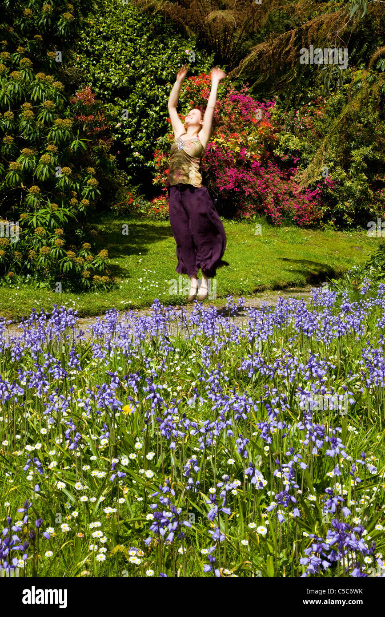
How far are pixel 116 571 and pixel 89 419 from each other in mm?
1271

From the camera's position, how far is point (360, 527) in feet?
6.10

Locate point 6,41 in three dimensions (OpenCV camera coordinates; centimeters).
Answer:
(-309, -442, 917)

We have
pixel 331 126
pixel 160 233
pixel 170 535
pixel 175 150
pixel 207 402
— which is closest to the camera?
pixel 170 535

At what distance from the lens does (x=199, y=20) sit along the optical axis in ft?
66.6

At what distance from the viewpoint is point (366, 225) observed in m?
19.2

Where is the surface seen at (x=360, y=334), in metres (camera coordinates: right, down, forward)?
(1.59, 0.24, 5.21)

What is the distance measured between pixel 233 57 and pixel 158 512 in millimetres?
21831

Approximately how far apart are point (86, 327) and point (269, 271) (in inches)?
207

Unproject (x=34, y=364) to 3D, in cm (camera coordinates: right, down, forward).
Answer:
(-122, 43, 429)

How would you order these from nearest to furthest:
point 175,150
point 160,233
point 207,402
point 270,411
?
point 270,411
point 207,402
point 175,150
point 160,233

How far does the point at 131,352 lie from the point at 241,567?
105 inches

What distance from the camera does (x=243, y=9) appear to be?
71.0 ft

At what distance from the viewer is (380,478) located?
277 centimetres

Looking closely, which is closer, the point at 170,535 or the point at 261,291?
the point at 170,535

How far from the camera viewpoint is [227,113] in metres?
17.5

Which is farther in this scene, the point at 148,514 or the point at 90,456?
the point at 90,456

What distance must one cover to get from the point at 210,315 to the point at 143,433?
87.0 inches

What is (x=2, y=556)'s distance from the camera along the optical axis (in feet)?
6.00

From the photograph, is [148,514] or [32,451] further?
[32,451]

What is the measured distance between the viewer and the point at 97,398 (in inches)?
132

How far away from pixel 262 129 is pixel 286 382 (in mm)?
15218

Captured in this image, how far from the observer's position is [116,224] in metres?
15.1
